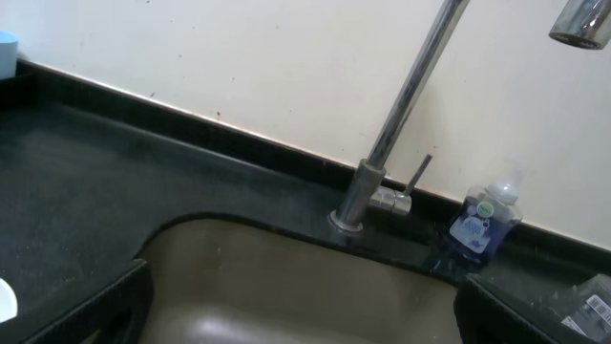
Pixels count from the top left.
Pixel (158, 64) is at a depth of 43.4 cm.
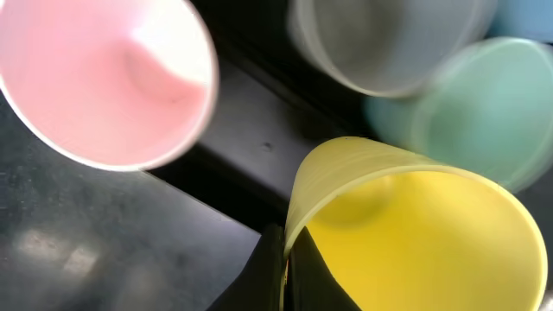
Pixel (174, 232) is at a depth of 22.3 cm.
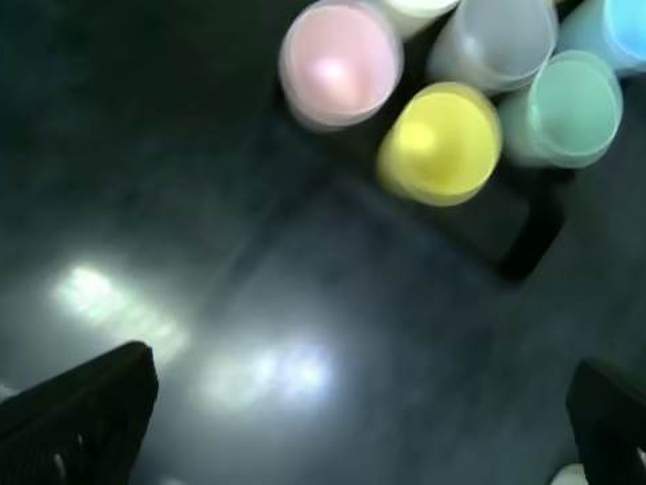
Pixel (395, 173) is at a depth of 32.0 cm.
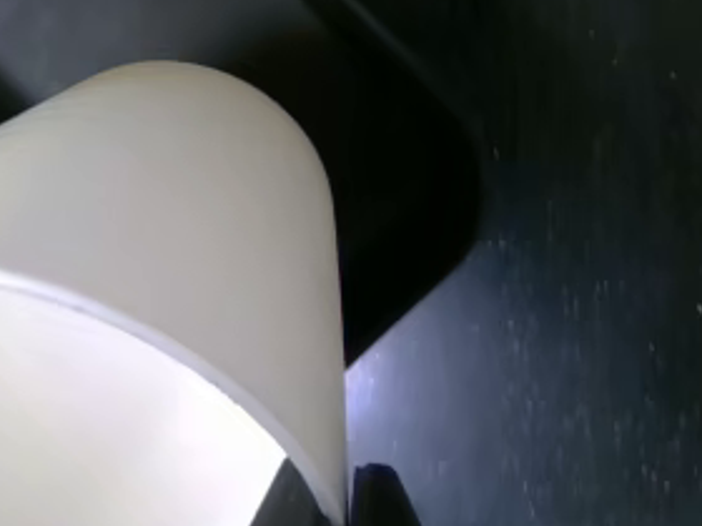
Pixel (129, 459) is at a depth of 13.9 cm.
